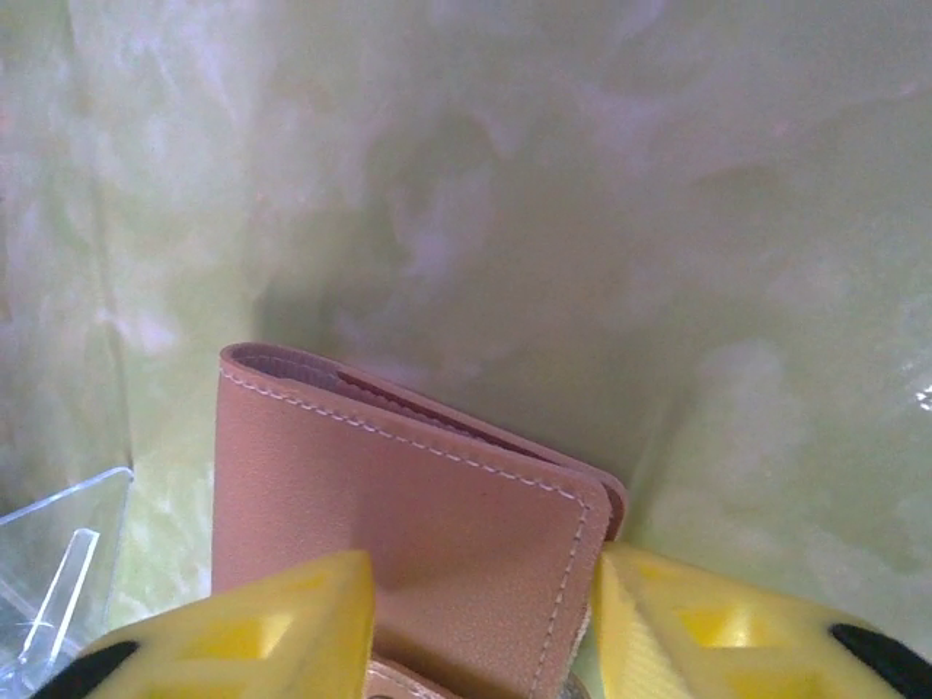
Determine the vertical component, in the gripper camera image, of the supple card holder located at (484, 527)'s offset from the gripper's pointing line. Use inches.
0.4 inches up.
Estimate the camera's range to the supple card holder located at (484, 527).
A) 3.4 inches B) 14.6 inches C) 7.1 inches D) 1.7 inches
A
